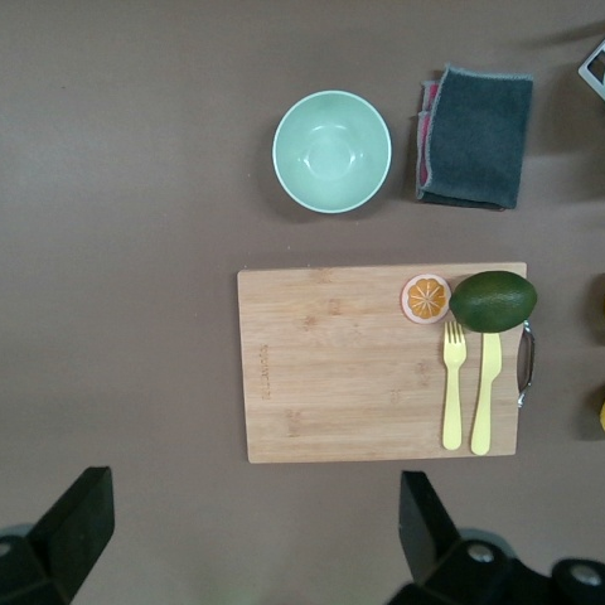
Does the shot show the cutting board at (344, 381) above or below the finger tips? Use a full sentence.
In the shot, the cutting board at (344, 381) is above the finger tips.
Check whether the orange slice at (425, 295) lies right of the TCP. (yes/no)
Yes.
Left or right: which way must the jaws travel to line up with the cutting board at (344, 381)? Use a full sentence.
Compared with the jaws, the cutting board at (344, 381) is off to the right.
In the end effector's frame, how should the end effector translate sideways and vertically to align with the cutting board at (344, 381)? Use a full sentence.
To line the gripper up with the cutting board at (344, 381) in its own frame, it should move 0.076 meters to the right and 0.079 meters down.
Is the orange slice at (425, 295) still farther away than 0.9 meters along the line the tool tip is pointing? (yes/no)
No.
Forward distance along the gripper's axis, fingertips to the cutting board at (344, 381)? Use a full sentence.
For the fingertips to be even with the cutting board at (344, 381), the arm must advance 0.407 meters.
